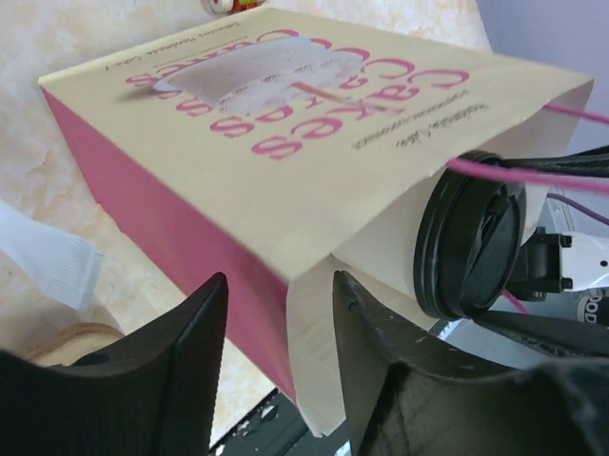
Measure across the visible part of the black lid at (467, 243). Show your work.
Real span ≈ 6.9 cm
Edges: (452, 319), (481, 179)
Apparent span = sqrt((481 - 452)^2 + (319 - 179)^2) = 143 px
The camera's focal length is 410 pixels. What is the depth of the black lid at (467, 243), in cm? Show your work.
Depth = focal length * real span / apparent span = 410 * 6.9 / 143 = 19.8 cm
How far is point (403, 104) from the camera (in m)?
0.205
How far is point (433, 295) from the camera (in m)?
0.193
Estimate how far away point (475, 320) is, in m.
0.211
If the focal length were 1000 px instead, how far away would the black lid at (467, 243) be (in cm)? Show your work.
Depth = focal length * real span / apparent span = 1000 * 6.9 / 143 = 48.3 cm
